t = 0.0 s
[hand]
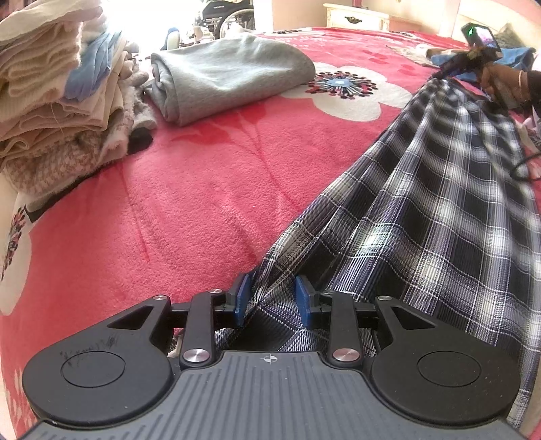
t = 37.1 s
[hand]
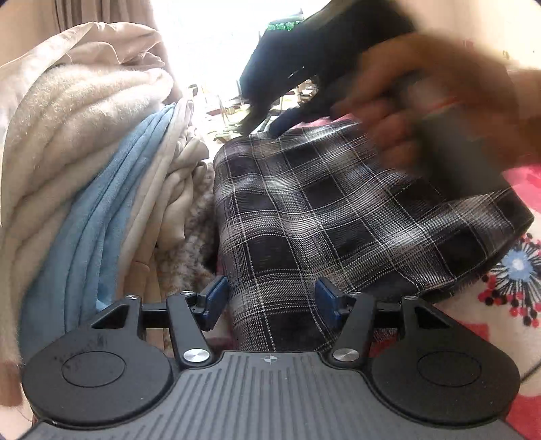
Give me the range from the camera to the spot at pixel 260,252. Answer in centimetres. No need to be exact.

19

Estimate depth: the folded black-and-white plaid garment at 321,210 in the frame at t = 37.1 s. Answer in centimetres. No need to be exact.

22

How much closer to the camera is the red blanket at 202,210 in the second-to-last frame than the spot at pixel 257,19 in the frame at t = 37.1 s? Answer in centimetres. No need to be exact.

200

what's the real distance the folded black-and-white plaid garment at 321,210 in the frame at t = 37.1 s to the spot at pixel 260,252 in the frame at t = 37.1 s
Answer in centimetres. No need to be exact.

7

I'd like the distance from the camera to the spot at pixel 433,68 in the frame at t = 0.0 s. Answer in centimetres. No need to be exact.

49

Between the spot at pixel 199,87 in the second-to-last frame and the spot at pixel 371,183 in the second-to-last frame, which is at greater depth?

spot at pixel 199,87 in the second-to-last frame

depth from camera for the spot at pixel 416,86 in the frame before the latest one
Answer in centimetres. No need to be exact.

36

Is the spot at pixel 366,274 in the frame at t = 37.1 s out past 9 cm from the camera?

Yes

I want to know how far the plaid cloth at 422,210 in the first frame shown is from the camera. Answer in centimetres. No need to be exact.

18

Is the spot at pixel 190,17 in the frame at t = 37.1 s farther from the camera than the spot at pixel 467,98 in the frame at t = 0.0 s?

Yes

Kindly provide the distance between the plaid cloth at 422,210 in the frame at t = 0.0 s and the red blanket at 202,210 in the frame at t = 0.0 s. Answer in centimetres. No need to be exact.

18

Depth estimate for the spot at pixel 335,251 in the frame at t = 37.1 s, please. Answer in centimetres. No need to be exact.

19

